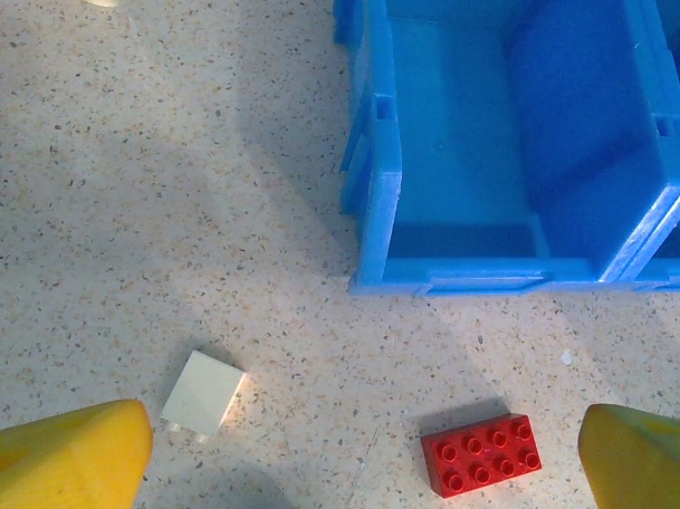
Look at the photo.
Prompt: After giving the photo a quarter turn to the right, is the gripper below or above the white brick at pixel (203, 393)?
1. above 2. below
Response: 2. below

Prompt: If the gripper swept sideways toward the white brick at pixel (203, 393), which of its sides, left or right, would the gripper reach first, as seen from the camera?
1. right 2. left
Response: 1. right

